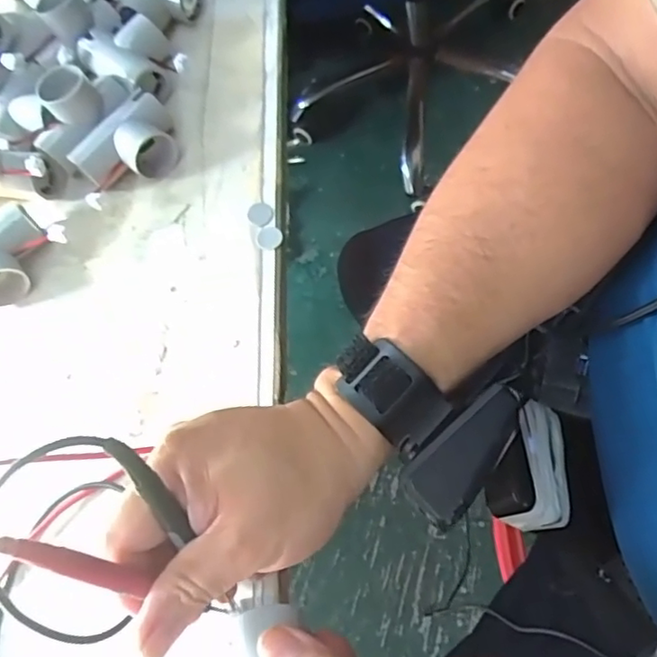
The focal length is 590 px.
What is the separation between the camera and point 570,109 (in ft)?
0.876

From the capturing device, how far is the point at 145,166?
17.28 inches

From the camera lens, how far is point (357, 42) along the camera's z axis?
1.505m

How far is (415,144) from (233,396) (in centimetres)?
101.3

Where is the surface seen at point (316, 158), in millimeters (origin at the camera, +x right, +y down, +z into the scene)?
(-28, -400, 1393)

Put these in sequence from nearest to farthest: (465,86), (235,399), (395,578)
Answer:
(235,399) < (395,578) < (465,86)

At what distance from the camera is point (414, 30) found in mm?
1279

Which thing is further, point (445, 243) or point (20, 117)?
point (20, 117)

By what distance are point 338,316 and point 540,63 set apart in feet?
3.113

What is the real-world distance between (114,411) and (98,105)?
0.759ft

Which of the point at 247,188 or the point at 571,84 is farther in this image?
the point at 247,188

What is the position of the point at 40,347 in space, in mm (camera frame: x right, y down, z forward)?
(-191, 13, 403)

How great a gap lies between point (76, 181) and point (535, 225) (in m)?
0.350

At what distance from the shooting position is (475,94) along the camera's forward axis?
134.8cm

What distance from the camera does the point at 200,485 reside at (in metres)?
0.255

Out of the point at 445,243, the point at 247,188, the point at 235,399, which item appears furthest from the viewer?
the point at 247,188

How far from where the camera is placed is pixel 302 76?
1431mm

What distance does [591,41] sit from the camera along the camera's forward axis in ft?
0.884

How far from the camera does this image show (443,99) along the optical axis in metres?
1.303

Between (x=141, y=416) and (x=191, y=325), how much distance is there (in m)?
0.063

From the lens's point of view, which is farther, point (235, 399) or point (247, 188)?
point (247, 188)

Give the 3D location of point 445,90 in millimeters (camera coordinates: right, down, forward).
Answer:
(259, -528, 1298)

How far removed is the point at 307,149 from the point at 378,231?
31.58 inches
